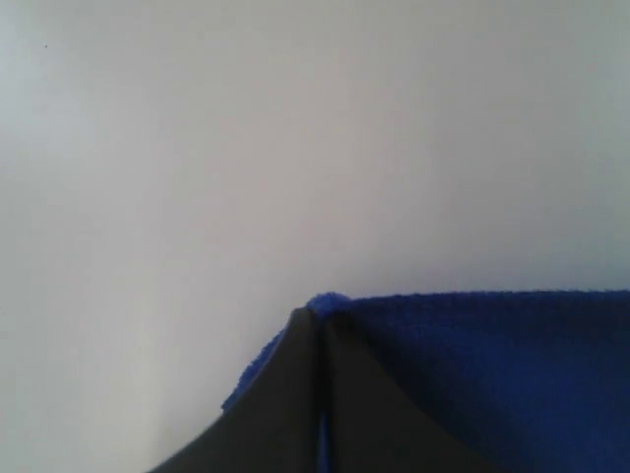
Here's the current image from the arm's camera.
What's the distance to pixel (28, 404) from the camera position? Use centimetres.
approximately 15.9 centimetres
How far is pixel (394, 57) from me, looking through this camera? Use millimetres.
approximately 188 millimetres
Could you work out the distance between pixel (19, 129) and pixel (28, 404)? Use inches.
approximately 3.9 inches
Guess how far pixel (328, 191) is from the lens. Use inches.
approximately 6.9 inches
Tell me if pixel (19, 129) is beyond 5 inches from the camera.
yes
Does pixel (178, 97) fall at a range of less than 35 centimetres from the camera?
yes
